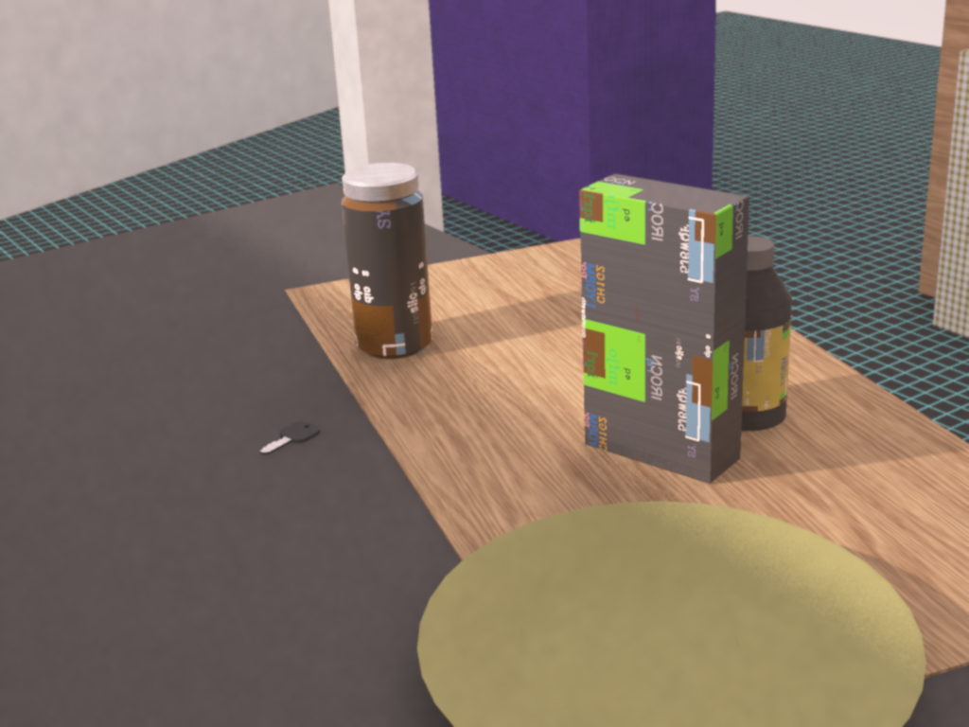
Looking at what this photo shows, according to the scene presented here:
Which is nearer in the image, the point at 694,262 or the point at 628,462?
the point at 694,262

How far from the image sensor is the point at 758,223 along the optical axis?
3.871 m

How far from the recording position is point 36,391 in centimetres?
101.3

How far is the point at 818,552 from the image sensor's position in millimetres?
718

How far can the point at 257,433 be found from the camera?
93.1cm

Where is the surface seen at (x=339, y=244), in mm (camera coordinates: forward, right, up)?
(1286, -141, 115)

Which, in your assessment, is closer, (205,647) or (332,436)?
(205,647)

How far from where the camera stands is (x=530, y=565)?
73.2cm

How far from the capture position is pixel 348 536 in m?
0.801

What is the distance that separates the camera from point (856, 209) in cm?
394.2

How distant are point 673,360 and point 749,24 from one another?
20.131 feet

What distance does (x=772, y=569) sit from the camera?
0.722 m

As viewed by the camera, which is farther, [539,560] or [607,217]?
[607,217]

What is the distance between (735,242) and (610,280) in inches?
3.25

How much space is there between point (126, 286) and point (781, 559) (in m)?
0.713

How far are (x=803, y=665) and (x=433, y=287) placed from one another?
1.926 feet

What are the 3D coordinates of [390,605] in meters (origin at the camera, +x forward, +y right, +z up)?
(0.734, -0.052, -0.134)
